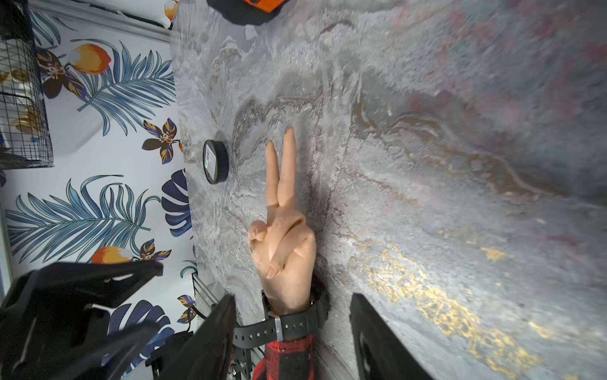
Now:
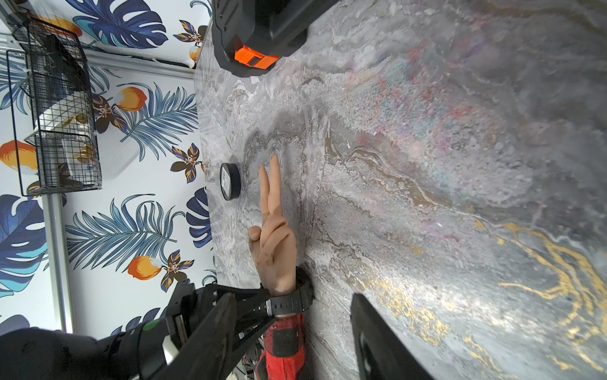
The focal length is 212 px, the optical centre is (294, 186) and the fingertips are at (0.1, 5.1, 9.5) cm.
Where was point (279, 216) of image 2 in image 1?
[294, 211]
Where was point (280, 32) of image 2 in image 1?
out of view
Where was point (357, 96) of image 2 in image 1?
[411, 42]
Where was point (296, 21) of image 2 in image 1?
out of view
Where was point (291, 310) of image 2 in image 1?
[306, 331]
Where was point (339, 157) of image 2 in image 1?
[373, 128]
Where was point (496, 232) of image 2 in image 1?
out of view
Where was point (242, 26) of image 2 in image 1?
out of view
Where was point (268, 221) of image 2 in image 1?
[280, 217]
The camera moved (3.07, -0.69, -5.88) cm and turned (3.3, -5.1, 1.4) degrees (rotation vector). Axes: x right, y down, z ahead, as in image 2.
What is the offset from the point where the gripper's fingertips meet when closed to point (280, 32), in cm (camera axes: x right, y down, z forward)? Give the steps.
In image 1: out of view, so can't triangulate
Depth by eye ~ 20.8 cm
Right of the camera ~ -1.4 cm
Down from the camera ~ -14.0 cm
Offset = (right, down, depth) - fingertips = (-1.4, -14.0, 20.8) - (0.1, 5.1, 9.5) = (-1.5, -19.1, 11.3) cm
If I closed now, would that point be between the fingertips? no
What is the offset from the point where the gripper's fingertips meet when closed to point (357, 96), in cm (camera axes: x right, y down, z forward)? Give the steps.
In image 1: (411, 42)
Lens distortion: small
With the camera's turn undone = (411, 42) rotated by (-3.3, 5.1, -1.4) degrees = (428, 49)
Disparity in x = 428 - 357 = 71 px
Pixels from centre = 428 - 294 = 134 px
Depth = (focal length * move right - pixels from centre * move ahead) / disparity = (212 * 3.07 - 134 * (-5.88)) / 71 = (650.84 - (-787.92)) / 71 = 1438.76 / 71 = 20.3 cm
Right of the camera ~ 6.1 cm
Down from the camera ~ -8.0 cm
Offset = (right, down, depth) - fingertips = (6.1, -8.0, 20.3) - (0.1, 5.1, 9.5) = (6.0, -13.1, 10.8) cm
If I closed now, would that point be between the fingertips? no
